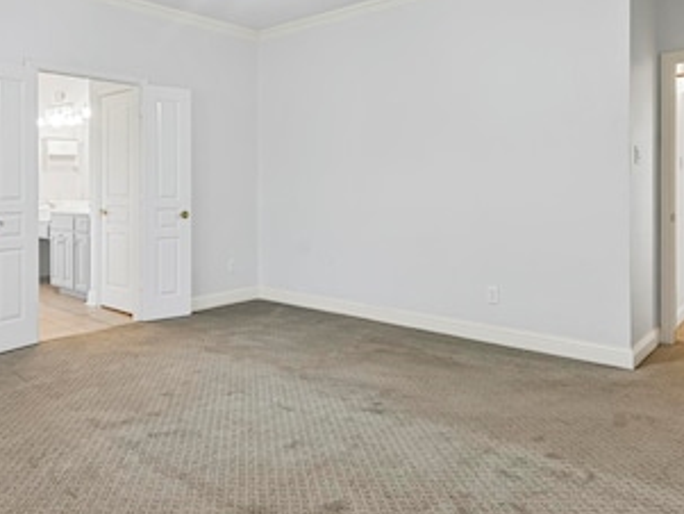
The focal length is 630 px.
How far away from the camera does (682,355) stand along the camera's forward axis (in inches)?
192

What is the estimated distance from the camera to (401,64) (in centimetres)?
532

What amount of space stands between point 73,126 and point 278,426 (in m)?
6.35

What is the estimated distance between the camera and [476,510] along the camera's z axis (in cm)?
255

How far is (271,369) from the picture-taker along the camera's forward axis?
13.9 ft

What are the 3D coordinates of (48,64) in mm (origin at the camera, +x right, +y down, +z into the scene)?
(-2302, -1503, 4538)

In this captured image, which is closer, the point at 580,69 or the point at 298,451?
the point at 298,451

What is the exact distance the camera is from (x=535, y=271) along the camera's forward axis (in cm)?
481

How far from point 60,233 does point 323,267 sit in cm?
304

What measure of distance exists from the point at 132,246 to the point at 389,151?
249 centimetres

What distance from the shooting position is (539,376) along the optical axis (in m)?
4.26

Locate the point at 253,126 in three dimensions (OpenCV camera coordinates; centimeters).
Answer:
(-95, -139, 641)

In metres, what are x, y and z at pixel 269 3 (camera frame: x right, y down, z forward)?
(-0.66, -2.27, 5.33)

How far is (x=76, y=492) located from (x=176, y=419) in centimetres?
83

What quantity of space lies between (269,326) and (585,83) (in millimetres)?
3077

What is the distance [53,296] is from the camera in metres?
6.63

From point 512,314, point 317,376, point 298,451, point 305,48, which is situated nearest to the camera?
point 298,451

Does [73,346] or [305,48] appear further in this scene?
[305,48]

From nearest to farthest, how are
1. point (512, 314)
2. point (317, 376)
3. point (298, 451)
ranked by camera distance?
point (298, 451) → point (317, 376) → point (512, 314)

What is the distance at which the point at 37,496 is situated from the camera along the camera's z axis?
2469 mm

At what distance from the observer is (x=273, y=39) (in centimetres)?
620

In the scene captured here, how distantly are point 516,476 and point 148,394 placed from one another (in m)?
2.04

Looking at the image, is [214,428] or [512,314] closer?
[214,428]
